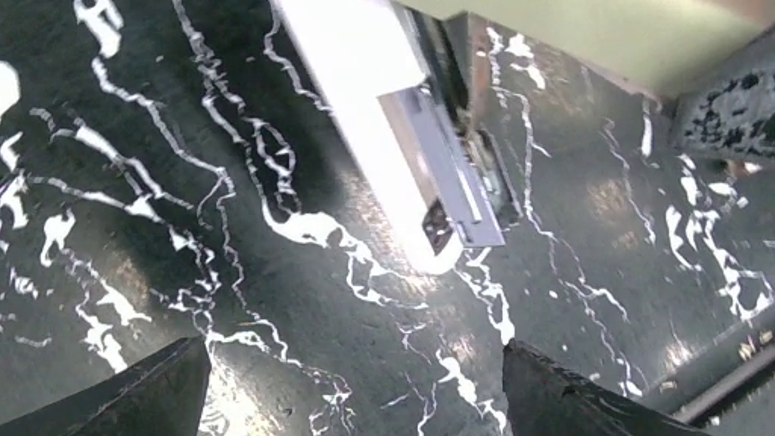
Question: how far sideways is the stapler at pixel 728,40 from the tool tip
Answer: right: 6.4 centimeters

Question: Approach-axis distance from fingertips to the stapler at pixel 728,40, please.
Answer: roughly 1.3 centimeters

